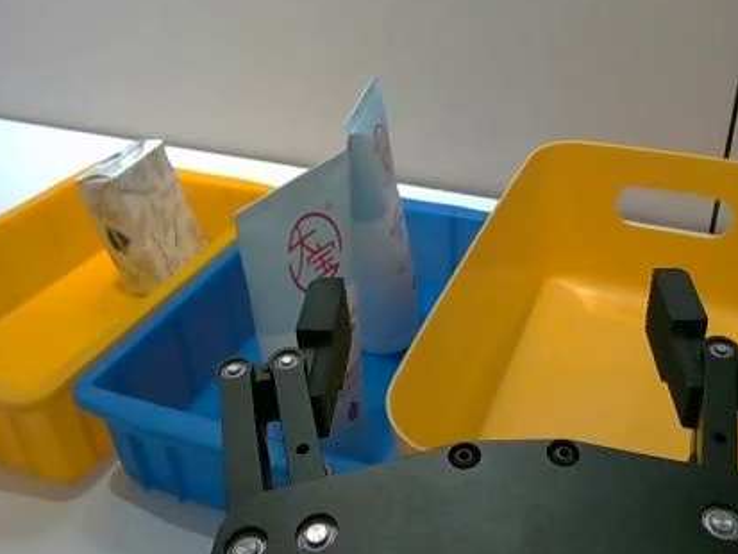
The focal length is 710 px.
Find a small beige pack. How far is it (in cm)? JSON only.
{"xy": [140, 217], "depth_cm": 47.7}
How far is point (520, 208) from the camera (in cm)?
42.8
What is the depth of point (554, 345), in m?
0.440
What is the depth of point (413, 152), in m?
0.625
